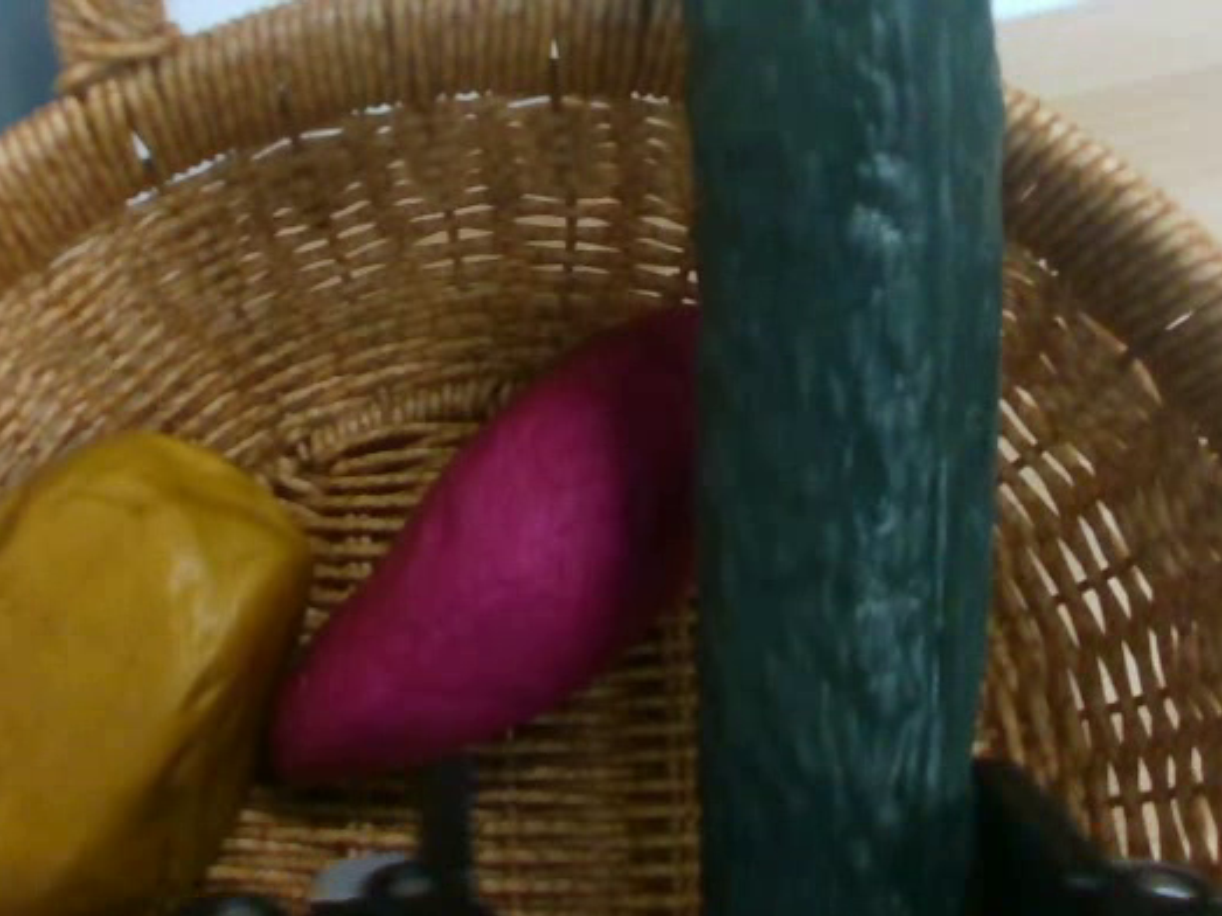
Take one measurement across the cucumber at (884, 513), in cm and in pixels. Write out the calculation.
Actual size ≈ 3.5 cm
Endpoints: (701, 517), (993, 512)
Apparent size = √((993 - 701)² + (517 - 512)²) = 292 px
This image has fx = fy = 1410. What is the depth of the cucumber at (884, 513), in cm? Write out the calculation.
Distance = focal length × actual size / apparent size = 1410 × 3.5 / 292 = 16.9 cm
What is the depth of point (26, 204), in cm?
23.2
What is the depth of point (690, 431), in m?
0.224
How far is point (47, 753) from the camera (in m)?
0.220
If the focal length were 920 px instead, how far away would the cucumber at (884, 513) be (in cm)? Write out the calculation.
Distance = focal length × actual size / apparent size = 920 × 3.5 / 292 = 11.0 cm
